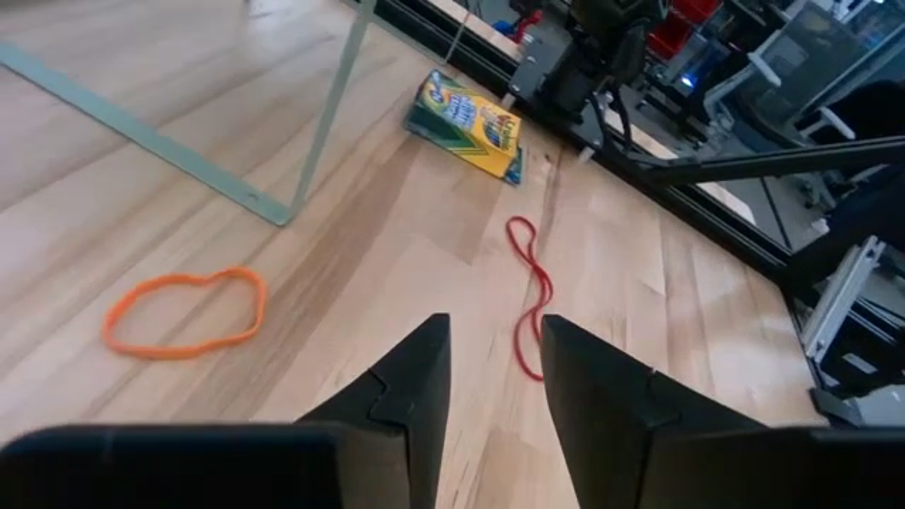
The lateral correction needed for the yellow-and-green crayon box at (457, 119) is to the left.
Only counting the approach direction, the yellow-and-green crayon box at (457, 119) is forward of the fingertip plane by 0.32 m.
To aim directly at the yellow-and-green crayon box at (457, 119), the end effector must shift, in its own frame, up.
